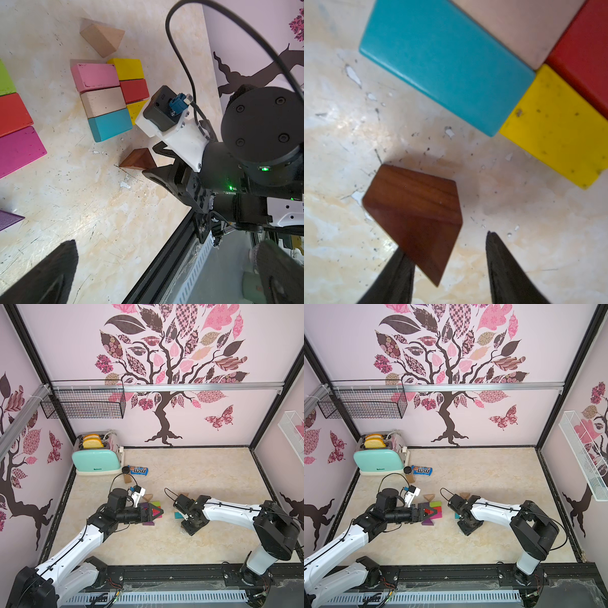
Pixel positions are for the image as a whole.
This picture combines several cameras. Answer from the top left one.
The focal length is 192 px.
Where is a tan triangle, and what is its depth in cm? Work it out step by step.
Pixel: (103, 38)
Edge pixels: (92, 46), (112, 28)
Size in the image = sqrt((112 - 92)^2 + (46 - 28)^2) = 27 px
True size ≈ 3.5 cm
Distance = focal length * true size / size in the image = 192 * 3.5 / 27 = 24.9 cm
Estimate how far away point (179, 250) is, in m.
0.38
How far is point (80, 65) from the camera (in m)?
0.23
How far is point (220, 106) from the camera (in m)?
0.69
